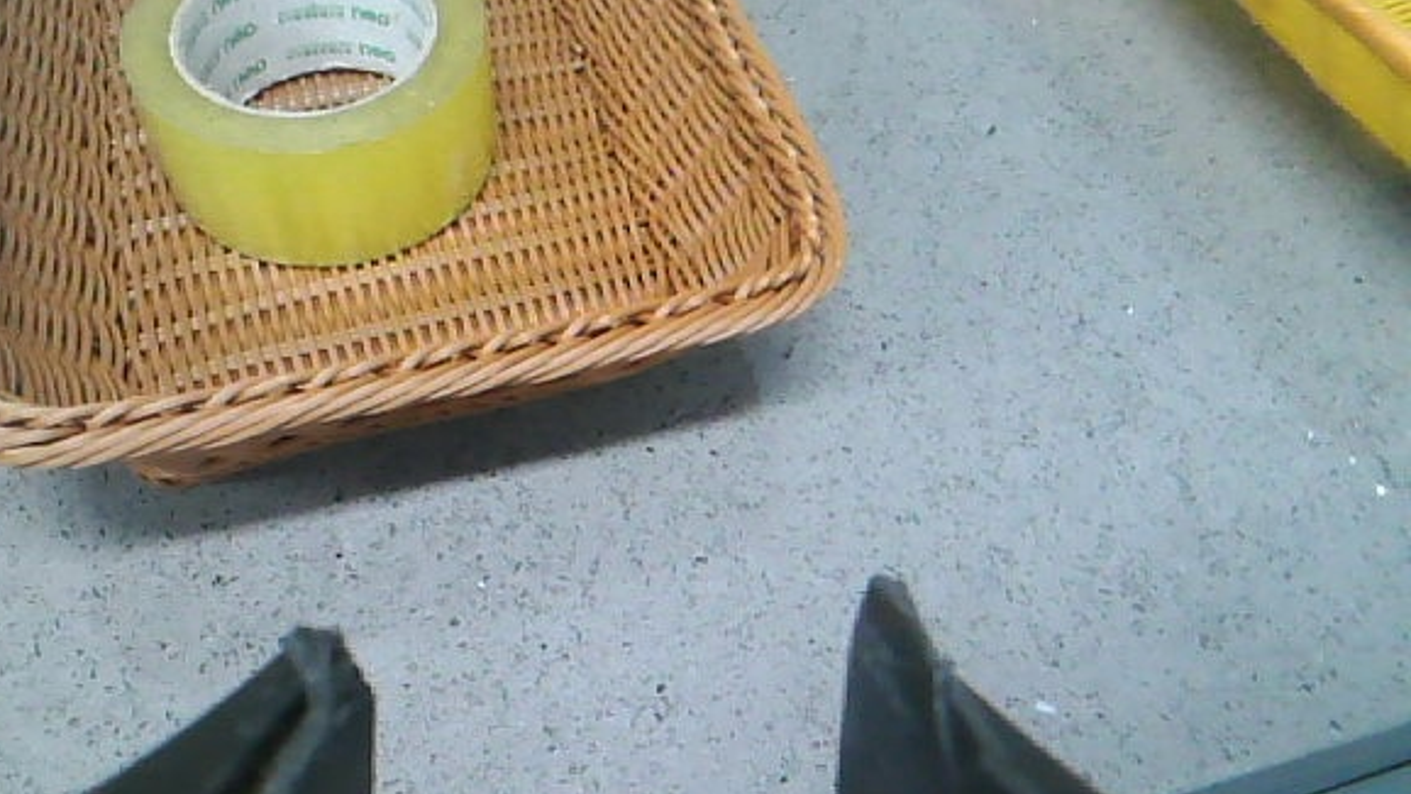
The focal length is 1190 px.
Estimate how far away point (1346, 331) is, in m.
0.405
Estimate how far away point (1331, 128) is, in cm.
45.8
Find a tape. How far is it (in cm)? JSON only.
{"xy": [274, 3], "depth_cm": 40.0}
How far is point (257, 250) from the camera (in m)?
0.381
